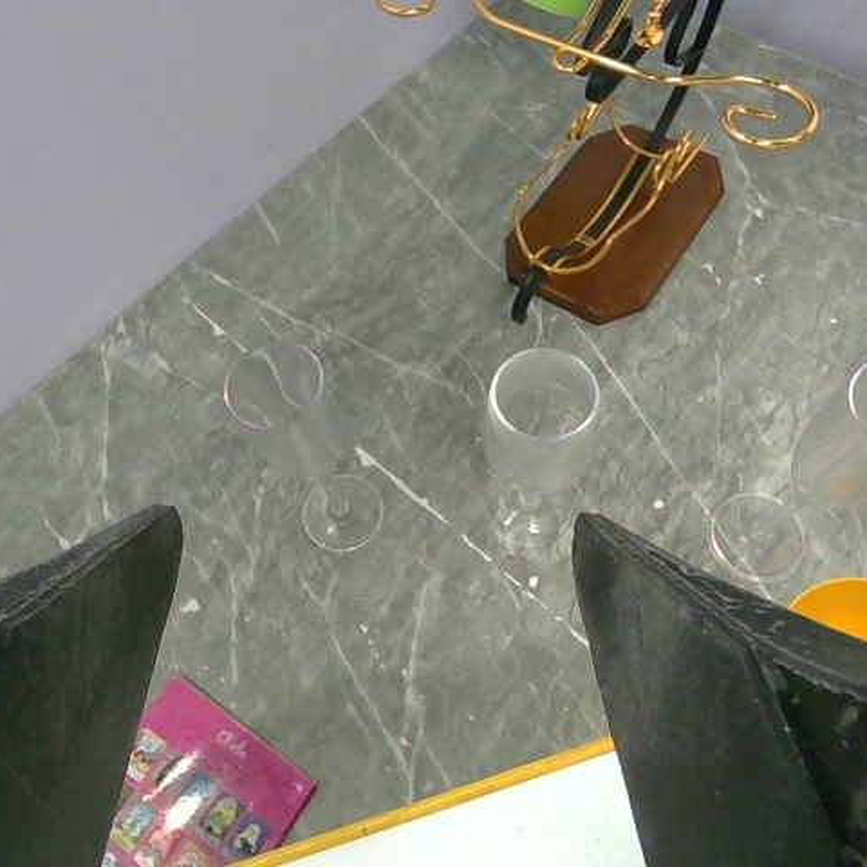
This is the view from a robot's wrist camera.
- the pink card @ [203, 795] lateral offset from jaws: 12.3 centimetres left
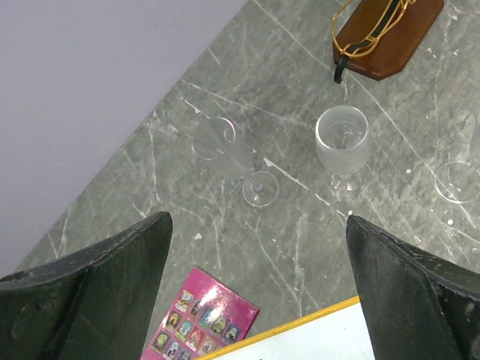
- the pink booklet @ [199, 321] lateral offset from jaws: 9.9 centimetres left
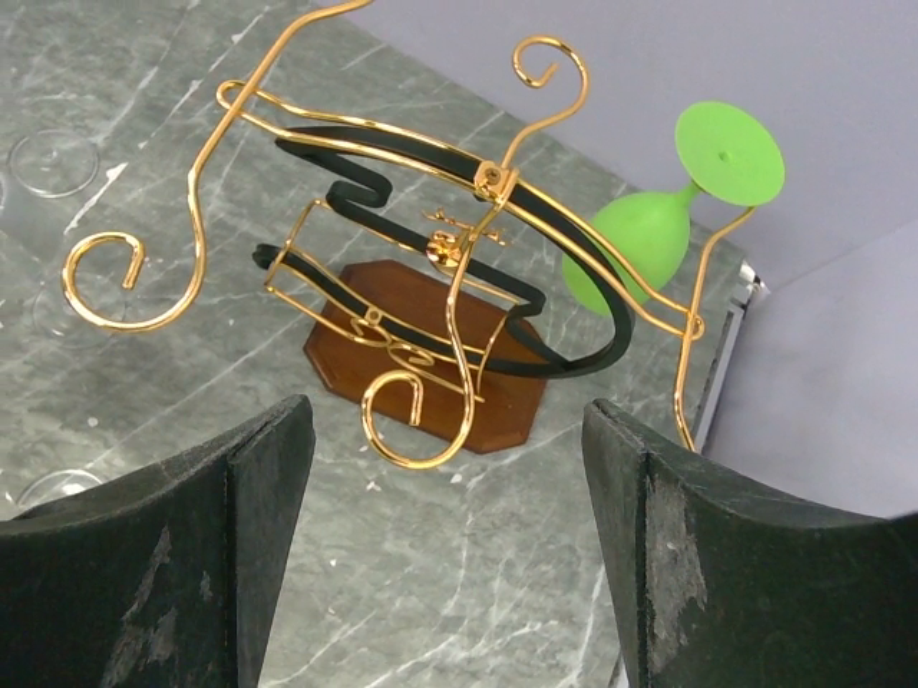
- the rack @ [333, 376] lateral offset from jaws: 11.6 centimetres left
